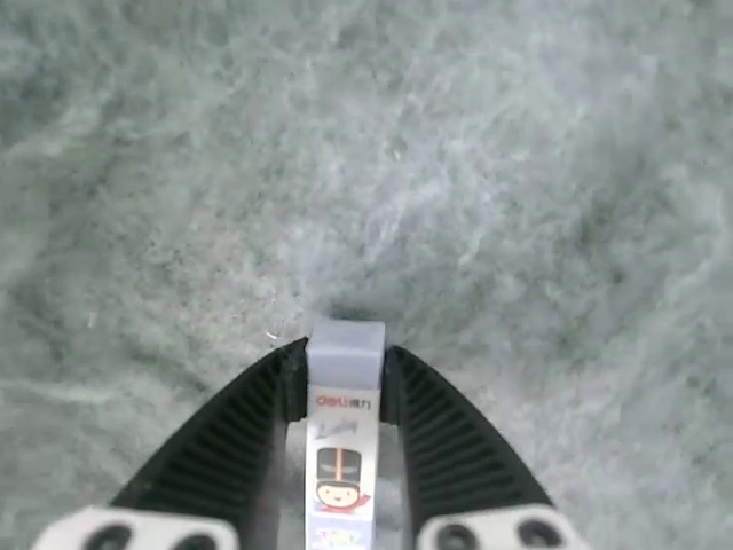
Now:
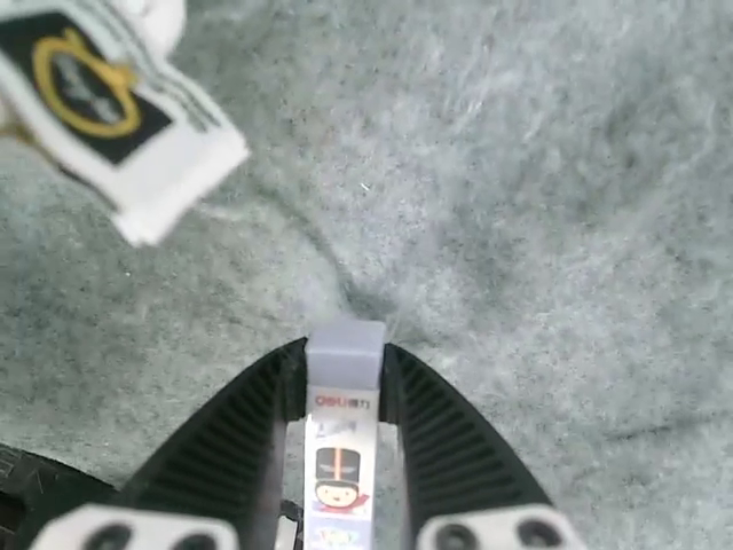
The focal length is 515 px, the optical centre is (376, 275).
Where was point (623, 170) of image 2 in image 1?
[610, 287]
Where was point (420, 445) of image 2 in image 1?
on the gripper
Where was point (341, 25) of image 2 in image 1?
[211, 139]
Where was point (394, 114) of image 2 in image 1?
[296, 242]
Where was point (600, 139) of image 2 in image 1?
[573, 252]
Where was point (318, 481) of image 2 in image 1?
moved
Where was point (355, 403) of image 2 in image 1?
moved
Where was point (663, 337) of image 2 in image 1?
[700, 497]
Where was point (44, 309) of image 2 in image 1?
out of view
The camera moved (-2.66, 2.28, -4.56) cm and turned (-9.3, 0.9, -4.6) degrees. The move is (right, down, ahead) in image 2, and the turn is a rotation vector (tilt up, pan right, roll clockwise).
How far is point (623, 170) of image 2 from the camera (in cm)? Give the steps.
Match in image 1: (610, 287)
Lens distortion: small
Without the rotation = (610, 287) rotated by (9.3, -0.9, 4.6) degrees = (603, 222)
Shift in y = 222 - 170 = 52 px
Pixels from centre = 222 - 275 = -53 px
Depth = (focal length · move down - pixels from centre · move ahead) / shift = (515 · 2.28 - (-53) · (-4.56)) / 52 = (1174.2 - 241.68) / 52 = 932.52 / 52 = 17.9 cm
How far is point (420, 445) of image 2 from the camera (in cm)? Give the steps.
Match in image 1: it moves with the camera, so can't triangulate
Depth ≈ 9.9 cm
